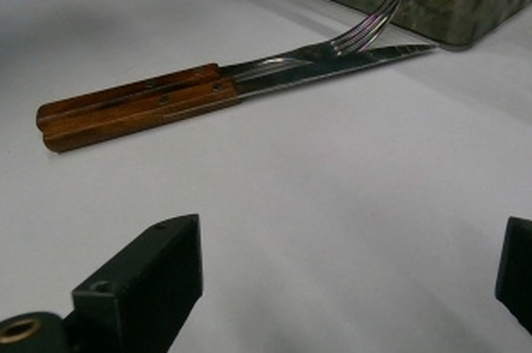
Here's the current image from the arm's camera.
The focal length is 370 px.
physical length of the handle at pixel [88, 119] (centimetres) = 9.6
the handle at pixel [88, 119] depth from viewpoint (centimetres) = 18.4
